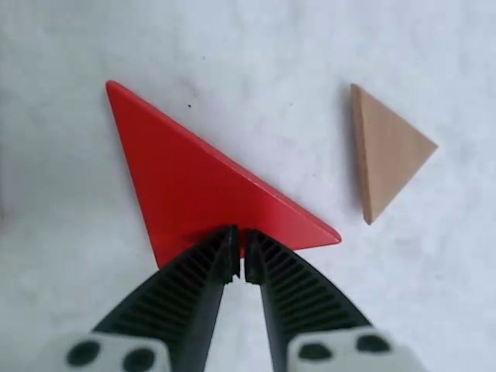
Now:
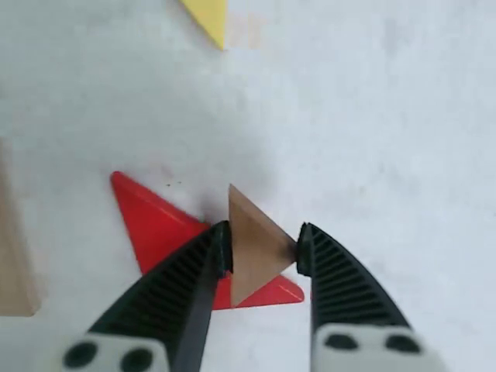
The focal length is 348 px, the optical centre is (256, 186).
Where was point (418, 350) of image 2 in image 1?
on the gripper
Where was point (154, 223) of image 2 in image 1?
[158, 150]
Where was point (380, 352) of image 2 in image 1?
on the gripper
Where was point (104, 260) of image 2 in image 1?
[83, 197]
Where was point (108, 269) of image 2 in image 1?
[86, 209]
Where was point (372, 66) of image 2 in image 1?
out of view
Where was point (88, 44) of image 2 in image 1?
out of view
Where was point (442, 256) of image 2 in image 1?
[483, 238]
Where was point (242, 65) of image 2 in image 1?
out of view
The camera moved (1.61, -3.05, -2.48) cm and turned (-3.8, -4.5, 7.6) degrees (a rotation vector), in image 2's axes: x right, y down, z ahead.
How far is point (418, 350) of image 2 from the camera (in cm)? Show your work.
Match in image 1: it moves with the camera, so can't triangulate
Depth by eye ≈ 7.2 cm
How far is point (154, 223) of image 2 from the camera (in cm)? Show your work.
Match in image 1: (158, 150)
Lens distortion: small
Corrected for the turn = (158, 150) rotated by (3.8, 4.5, -7.6) degrees = (181, 139)
Parallax in y = 139 - 223 = -84 px
Pixels from centre = 139 - 186 = -47 px
Depth = (focal length × move down - pixels from centre × move ahead) / parallax = (348 × (-3.05) - (-47) × (-2.48)) / (-84) = (-1061.4 - 116.56) / (-84) = -1177.96 / (-84) = 14.0 cm
